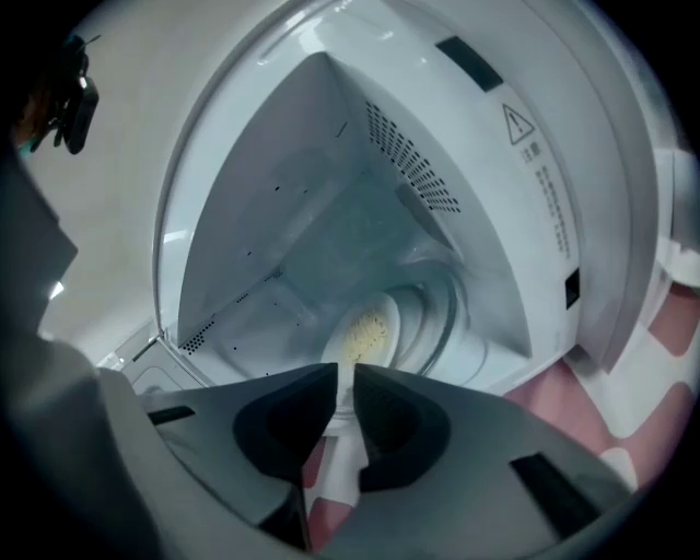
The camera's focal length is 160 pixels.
Give the depth of the point at column 302, row 370 relative to the camera. Answer: 8.7 cm
what depth is the point at column 203, row 338 at Answer: 16.9 cm
How far away from the viewer does the point at column 358, row 257 sit? Answer: 32.2 cm
I'm checking: the point at column 446, row 322 further than 8 cm from the camera? Yes or no? Answer: Yes
